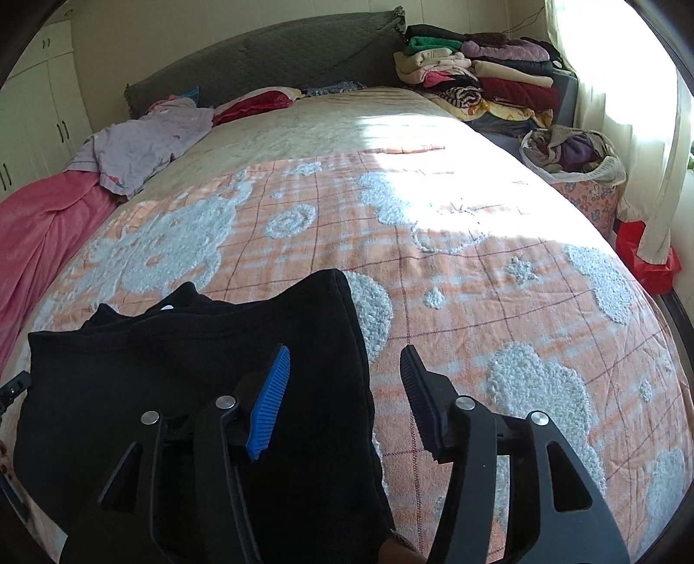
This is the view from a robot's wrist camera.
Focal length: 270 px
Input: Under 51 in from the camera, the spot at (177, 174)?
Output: yes
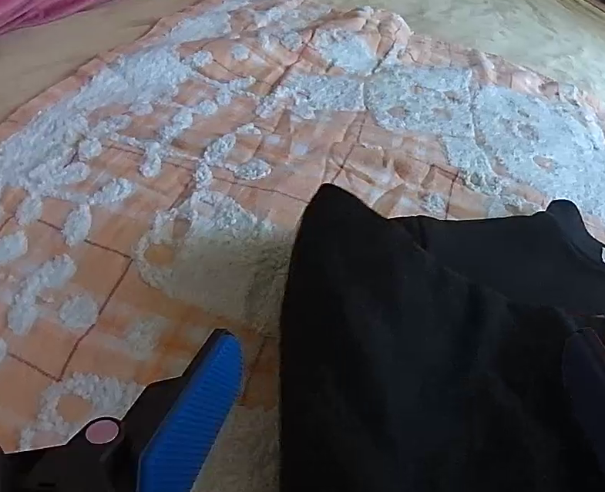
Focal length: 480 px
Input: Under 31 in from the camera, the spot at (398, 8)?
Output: yes
